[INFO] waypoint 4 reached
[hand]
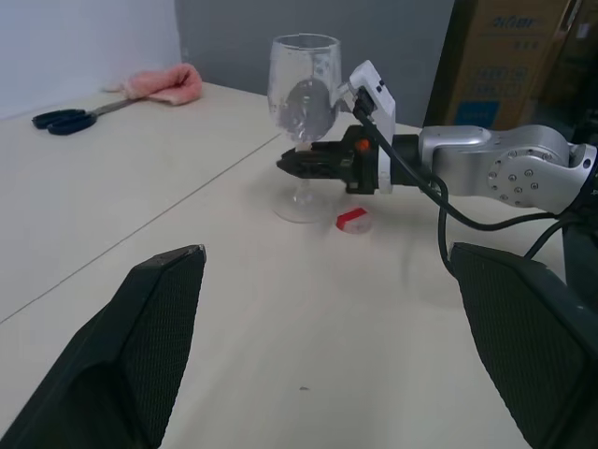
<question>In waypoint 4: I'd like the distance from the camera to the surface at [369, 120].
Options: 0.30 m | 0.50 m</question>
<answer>0.30 m</answer>
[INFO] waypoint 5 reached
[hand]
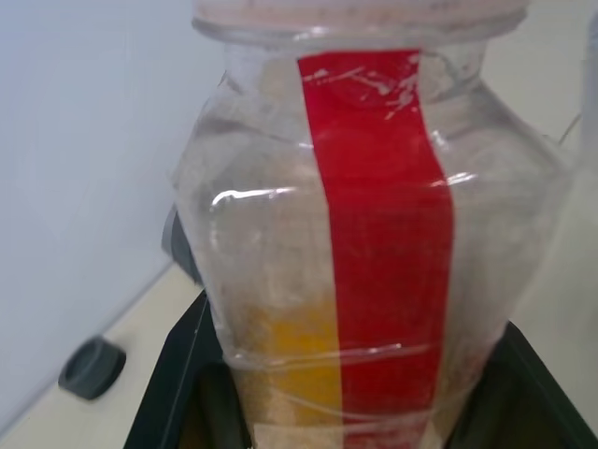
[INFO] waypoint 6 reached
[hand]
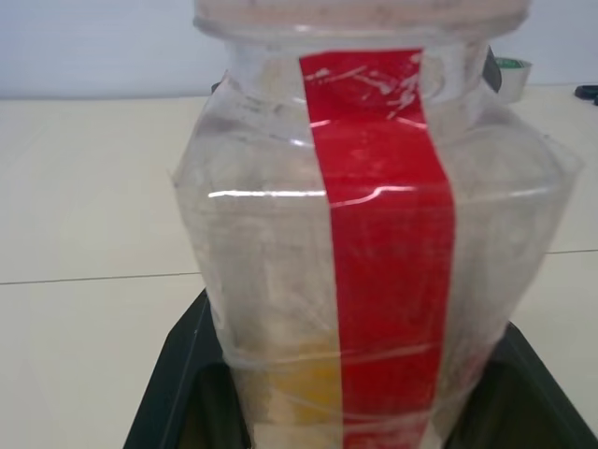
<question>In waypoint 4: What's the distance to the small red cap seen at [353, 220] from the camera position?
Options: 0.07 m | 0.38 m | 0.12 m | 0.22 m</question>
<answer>0.38 m</answer>
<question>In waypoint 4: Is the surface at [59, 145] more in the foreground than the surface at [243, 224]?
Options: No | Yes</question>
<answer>No</answer>
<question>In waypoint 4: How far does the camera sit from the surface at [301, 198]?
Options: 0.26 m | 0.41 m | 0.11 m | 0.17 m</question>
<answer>0.41 m</answer>
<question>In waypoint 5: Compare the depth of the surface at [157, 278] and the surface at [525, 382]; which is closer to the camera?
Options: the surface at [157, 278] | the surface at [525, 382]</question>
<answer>the surface at [525, 382]</answer>
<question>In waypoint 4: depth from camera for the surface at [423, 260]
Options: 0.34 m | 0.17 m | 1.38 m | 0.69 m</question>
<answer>0.34 m</answer>
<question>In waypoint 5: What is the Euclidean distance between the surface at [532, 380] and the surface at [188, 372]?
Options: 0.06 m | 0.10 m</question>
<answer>0.06 m</answer>
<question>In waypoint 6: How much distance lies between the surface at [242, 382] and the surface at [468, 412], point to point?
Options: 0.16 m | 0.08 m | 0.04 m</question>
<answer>0.04 m</answer>
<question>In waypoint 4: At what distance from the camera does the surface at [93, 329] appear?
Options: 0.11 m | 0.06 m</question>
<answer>0.06 m</answer>
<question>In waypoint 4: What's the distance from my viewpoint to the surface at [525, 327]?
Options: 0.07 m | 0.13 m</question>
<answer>0.07 m</answer>
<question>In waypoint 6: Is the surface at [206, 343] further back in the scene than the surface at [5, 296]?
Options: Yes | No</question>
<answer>No</answer>
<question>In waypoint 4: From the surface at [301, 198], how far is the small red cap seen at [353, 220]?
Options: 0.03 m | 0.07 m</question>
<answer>0.07 m</answer>
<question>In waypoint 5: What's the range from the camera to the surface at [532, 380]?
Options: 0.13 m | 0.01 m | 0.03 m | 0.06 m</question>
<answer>0.06 m</answer>
